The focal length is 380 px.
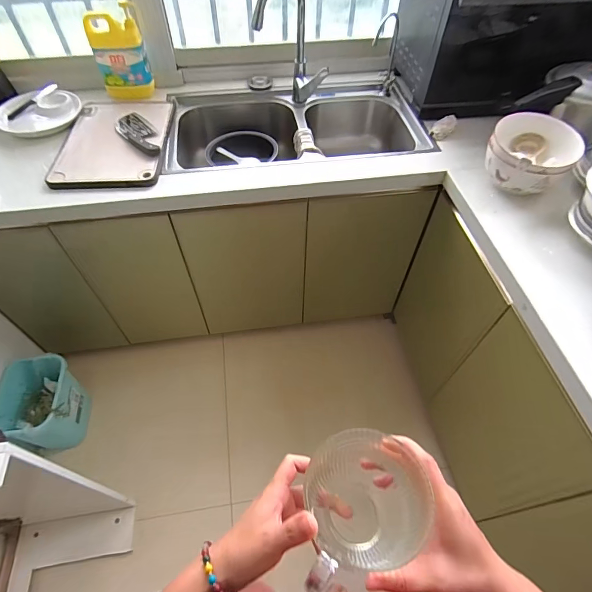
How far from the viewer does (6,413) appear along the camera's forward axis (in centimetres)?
123.4

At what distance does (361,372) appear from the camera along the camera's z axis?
1.651 meters

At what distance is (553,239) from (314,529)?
89.1 centimetres

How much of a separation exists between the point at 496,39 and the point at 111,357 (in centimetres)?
182.0

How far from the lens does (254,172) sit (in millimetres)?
1179

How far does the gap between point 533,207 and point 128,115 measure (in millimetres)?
1143

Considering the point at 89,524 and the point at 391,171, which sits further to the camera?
the point at 89,524

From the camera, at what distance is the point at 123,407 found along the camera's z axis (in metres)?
1.529

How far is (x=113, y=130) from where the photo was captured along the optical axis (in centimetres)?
106.7

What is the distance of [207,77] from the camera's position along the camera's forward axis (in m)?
1.311

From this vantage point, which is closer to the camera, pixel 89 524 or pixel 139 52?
pixel 139 52

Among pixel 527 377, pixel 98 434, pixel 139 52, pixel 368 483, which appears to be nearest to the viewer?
pixel 368 483

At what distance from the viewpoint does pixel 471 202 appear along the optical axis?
962mm

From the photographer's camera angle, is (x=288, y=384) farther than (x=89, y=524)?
Yes

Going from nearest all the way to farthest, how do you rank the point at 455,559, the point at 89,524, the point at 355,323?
1. the point at 455,559
2. the point at 89,524
3. the point at 355,323

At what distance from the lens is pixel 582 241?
863 millimetres

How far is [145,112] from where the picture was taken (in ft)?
3.796

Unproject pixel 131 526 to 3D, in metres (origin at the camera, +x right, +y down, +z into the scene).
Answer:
(-0.533, 0.749, 1.234)

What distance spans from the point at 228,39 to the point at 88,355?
4.286 ft

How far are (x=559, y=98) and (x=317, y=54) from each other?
861 millimetres

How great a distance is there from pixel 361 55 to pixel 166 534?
6.016 feet

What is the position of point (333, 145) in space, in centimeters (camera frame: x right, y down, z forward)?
(13.5, -53.8, 135.9)

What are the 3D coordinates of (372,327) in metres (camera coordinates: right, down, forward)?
(0.350, 0.143, 1.738)
